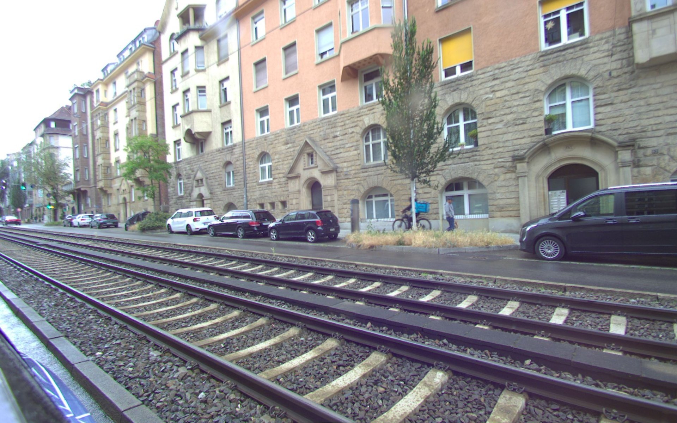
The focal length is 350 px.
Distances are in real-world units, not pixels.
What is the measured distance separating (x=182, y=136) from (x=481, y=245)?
29312 millimetres

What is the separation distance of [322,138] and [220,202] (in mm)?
11904

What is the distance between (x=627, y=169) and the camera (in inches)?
463

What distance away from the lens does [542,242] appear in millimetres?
9608

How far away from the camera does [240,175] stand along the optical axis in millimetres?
26653

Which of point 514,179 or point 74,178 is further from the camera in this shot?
point 74,178

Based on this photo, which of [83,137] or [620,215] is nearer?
[620,215]

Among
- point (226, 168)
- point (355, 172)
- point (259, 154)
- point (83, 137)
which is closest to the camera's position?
point (355, 172)

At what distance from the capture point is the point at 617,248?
27.7ft

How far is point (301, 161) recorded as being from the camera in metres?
22.2

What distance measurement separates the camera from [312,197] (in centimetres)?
2261

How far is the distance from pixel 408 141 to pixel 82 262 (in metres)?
12.1

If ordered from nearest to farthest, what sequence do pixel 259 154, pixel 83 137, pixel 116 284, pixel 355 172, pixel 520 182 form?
pixel 116 284 → pixel 520 182 → pixel 355 172 → pixel 259 154 → pixel 83 137

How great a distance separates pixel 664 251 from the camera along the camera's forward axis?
794 cm

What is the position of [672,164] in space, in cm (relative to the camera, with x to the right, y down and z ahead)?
(1081, -143, 1121)

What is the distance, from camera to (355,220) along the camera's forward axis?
54.6 feet

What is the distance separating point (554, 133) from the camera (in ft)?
44.3

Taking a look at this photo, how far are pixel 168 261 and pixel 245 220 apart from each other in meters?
7.88

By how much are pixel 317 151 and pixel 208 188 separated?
42.0 ft

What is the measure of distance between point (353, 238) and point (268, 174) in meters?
12.7

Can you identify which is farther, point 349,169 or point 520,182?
point 349,169

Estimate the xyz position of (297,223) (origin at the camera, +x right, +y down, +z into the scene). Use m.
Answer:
(-1.61, 0.58, 16.05)

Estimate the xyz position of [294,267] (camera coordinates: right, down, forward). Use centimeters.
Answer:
(-103, 147, 931)
